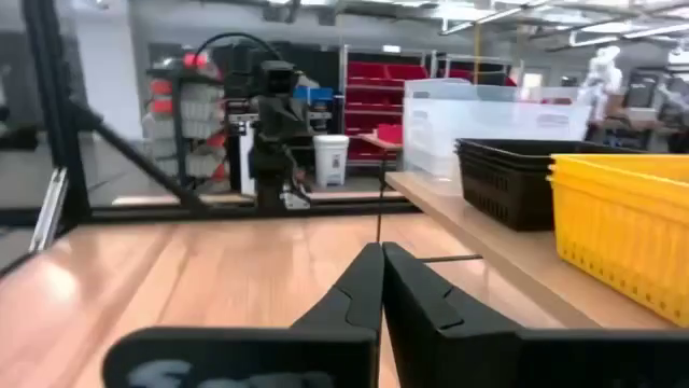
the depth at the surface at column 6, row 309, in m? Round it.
~0.40 meters
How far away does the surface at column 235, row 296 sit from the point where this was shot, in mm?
~441 millimeters
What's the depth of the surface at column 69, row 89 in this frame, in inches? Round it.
~23 inches
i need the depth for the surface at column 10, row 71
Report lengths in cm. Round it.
~349 centimeters
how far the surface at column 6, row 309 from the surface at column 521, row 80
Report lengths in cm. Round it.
~563 centimeters
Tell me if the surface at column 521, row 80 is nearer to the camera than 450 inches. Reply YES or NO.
YES
